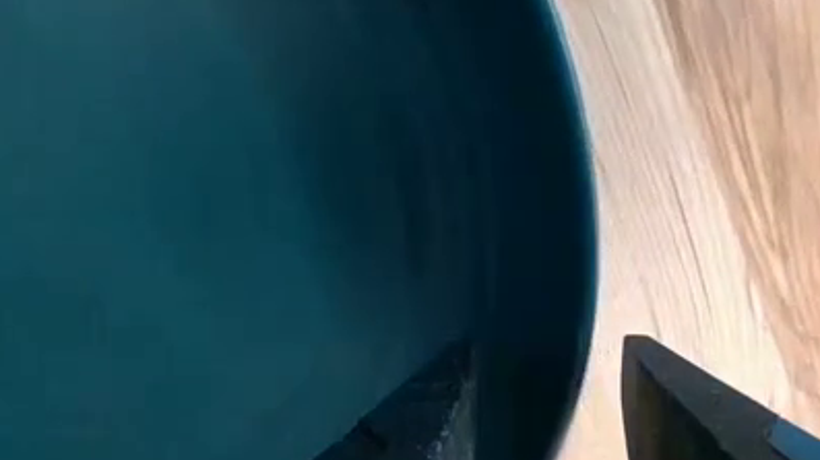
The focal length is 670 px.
1. How far above or below the gripper's pointing line does the smooth matte top plate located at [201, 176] sit in the in-hand camera?
(a) down by 0.028 m
(b) up by 0.028 m
(b) up by 0.028 m
2. What's the remaining forward stroke to the smooth matte top plate?
0.016 m
3. Is the smooth matte top plate rightward of where the gripper currently is?
(a) Yes
(b) No
(b) No
